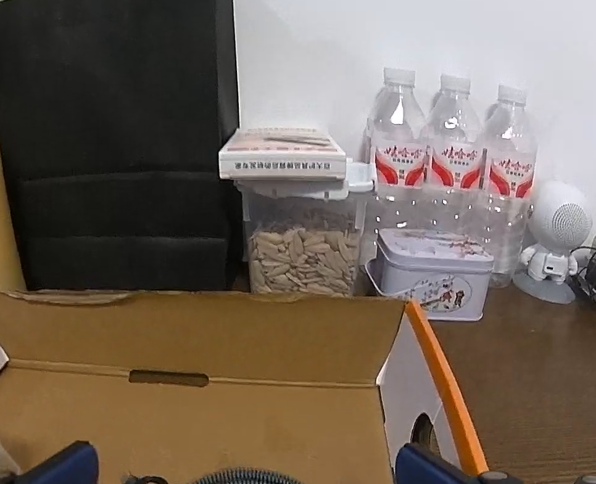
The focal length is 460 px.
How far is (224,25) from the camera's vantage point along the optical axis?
1.257 ft

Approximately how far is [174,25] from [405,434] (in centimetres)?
35.1

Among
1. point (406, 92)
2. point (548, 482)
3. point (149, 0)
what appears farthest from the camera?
point (406, 92)

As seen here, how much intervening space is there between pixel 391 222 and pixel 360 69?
0.557 ft

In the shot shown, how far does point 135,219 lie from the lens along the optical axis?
0.405 metres

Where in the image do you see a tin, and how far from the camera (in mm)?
[433,275], 396 mm

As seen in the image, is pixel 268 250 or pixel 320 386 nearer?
pixel 320 386

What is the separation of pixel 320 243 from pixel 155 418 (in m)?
0.201

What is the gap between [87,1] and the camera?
34.9cm

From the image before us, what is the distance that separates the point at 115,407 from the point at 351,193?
0.243 metres

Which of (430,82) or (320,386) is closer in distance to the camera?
(320,386)

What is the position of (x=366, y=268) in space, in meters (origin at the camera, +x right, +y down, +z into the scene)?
(0.066, 0.024, 0.438)

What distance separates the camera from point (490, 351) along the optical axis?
36.4 cm

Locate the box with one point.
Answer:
(186,325)

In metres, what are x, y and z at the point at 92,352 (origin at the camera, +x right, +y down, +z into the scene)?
(-0.148, 0.077, 0.301)

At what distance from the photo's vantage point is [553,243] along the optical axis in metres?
0.467

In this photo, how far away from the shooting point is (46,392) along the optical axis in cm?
27.9

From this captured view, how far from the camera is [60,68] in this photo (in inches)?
14.48

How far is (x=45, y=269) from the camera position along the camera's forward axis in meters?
0.423
